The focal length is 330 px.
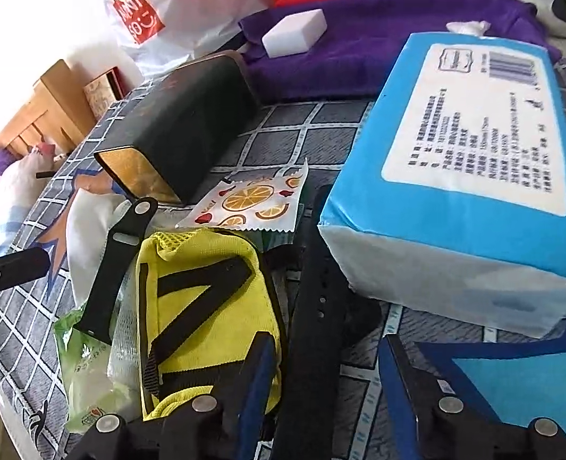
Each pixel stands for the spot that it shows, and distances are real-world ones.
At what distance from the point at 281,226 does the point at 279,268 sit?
25 millimetres

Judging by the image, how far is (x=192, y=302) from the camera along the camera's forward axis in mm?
141

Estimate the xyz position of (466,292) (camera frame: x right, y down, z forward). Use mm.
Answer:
(61, 20, 96)

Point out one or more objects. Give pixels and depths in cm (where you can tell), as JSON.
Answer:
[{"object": "blue tissue pack", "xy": [468, 179], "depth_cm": 9.0}, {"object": "yellow mesh pouch", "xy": [208, 317]}, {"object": "fruit-print sachet", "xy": [255, 206], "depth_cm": 16.3}, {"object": "black strap", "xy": [319, 323], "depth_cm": 11.8}]

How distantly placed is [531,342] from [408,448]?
0.264 ft

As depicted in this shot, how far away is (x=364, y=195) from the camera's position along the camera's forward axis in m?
0.103

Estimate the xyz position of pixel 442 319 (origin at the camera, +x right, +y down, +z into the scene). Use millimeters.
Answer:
(65, 37, 120)

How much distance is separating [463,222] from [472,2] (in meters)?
0.348

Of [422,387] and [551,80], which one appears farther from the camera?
[551,80]

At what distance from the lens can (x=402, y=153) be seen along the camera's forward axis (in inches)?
4.18

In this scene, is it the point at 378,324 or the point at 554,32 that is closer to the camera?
the point at 378,324

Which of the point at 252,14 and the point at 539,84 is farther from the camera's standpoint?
the point at 252,14

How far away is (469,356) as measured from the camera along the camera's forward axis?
10.6 centimetres

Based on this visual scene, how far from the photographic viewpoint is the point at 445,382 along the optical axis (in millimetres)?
101

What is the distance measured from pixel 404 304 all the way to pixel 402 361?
0.141ft

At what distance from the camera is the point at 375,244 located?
98 mm

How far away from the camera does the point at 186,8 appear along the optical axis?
358mm

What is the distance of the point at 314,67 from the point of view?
0.225 m
